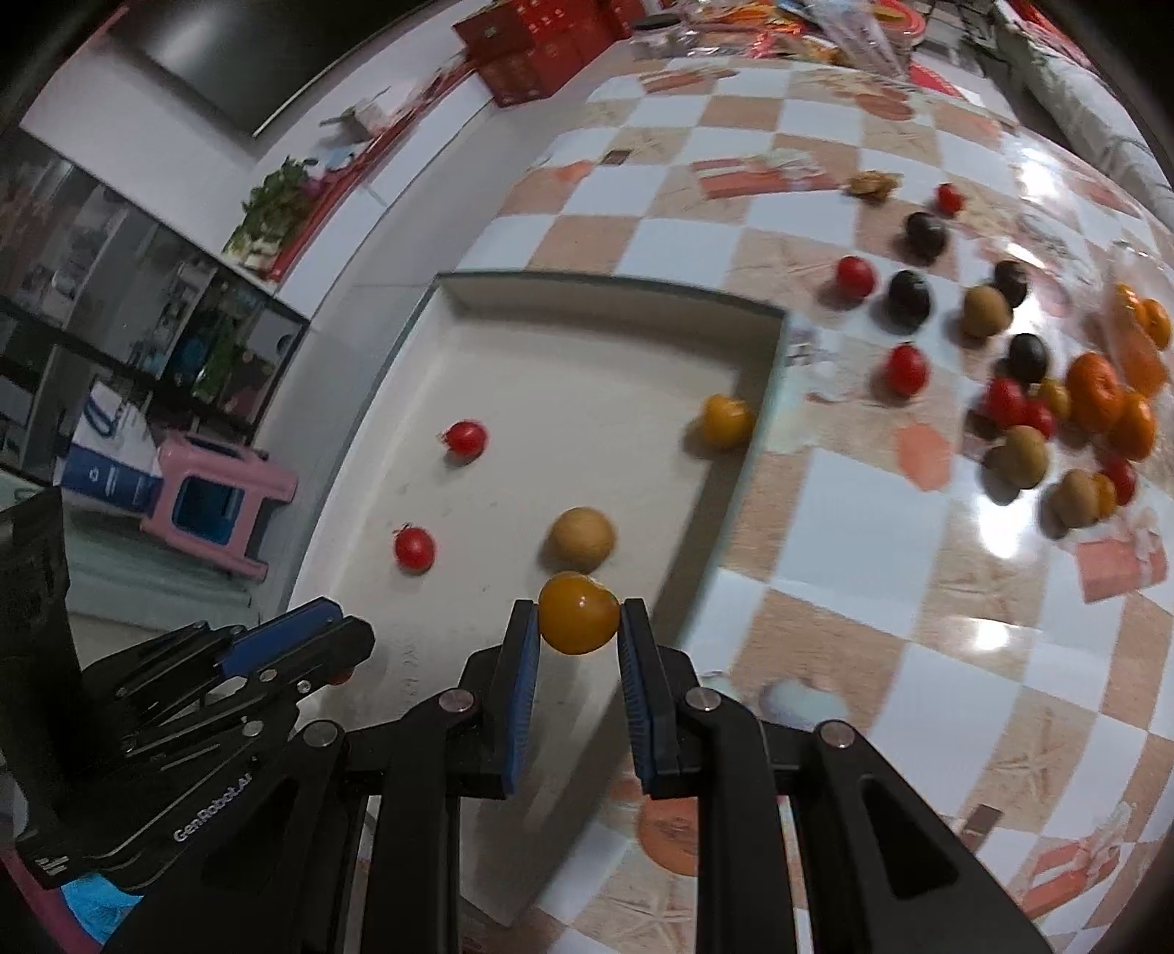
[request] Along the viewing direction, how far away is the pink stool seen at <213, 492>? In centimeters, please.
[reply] That's 111.0 cm.
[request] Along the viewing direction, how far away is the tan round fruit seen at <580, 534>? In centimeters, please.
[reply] That's 17.1 cm.
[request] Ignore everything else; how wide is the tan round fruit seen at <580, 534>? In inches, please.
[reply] roughly 0.9 in
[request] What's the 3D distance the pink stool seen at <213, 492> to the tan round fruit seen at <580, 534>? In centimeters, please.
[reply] Around 150.0 cm, point to point.
